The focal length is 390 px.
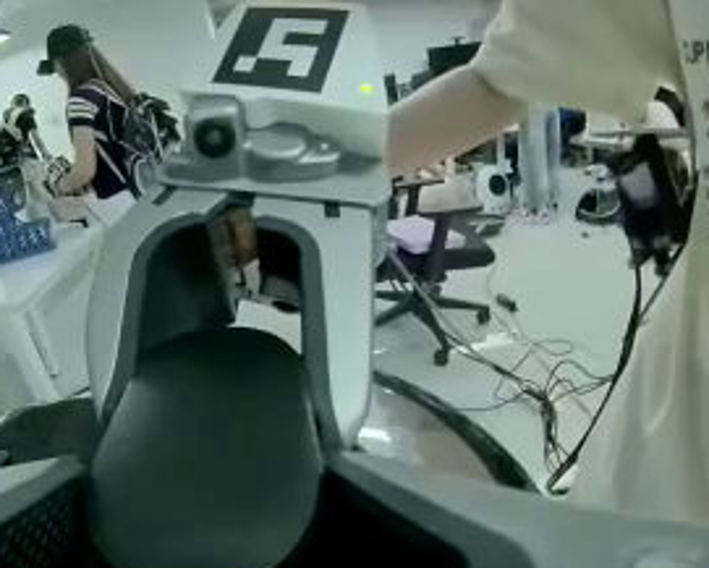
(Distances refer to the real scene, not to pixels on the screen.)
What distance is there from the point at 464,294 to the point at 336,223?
2.221 m

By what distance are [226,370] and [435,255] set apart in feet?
4.965

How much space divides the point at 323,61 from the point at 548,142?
365.3cm

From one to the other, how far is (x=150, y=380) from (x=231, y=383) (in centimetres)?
2.5

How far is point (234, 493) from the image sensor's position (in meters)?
0.090

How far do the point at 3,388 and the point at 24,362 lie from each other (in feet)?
2.616

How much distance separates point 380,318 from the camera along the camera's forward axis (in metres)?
2.006

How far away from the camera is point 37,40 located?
2782mm

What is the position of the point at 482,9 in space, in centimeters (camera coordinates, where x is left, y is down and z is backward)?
(-217.9, -397.3, -547.1)

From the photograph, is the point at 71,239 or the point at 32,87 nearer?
the point at 71,239

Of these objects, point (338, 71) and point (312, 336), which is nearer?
point (312, 336)

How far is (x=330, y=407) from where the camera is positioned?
0.115 metres

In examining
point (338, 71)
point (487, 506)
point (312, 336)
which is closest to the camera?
point (487, 506)

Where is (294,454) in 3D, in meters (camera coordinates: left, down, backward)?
(0.014, 0.045, -0.102)

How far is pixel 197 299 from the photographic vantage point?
182 millimetres

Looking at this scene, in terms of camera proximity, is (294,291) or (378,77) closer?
(378,77)

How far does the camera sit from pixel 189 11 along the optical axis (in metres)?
3.309

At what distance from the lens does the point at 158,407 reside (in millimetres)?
99

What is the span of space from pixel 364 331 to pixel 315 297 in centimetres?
2.0

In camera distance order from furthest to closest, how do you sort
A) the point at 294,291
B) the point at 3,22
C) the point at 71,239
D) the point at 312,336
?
the point at 3,22, the point at 71,239, the point at 294,291, the point at 312,336

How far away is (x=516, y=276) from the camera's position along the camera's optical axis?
97.38 inches

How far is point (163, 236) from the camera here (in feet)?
0.477

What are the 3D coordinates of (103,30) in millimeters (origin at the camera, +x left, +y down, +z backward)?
(2385, -2702, -3047)
